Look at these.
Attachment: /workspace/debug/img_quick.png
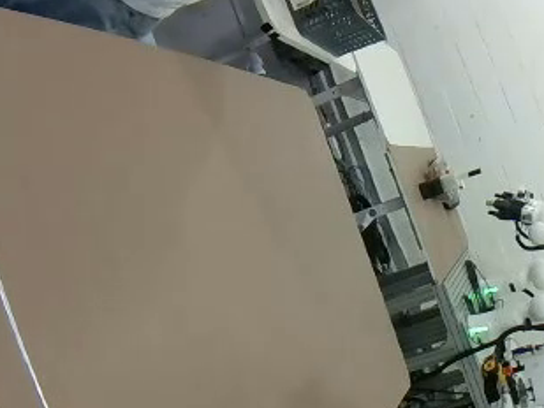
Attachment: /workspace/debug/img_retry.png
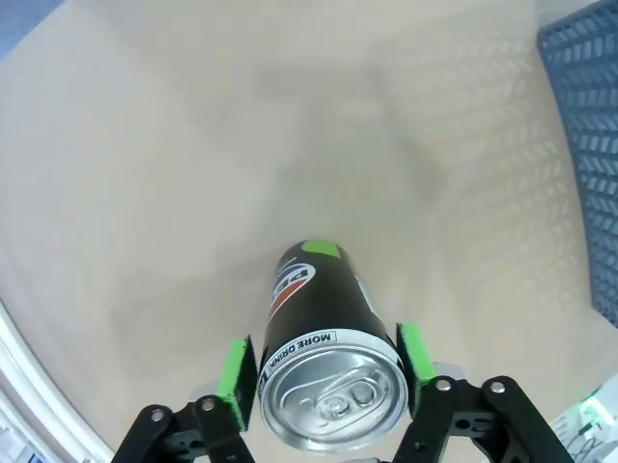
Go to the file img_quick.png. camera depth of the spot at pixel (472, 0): 3835 millimeters
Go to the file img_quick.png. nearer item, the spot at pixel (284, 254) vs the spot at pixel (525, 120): The spot at pixel (284, 254)
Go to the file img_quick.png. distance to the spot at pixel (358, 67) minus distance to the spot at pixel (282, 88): 1372 millimeters
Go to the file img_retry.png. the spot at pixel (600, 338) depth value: 278 millimeters
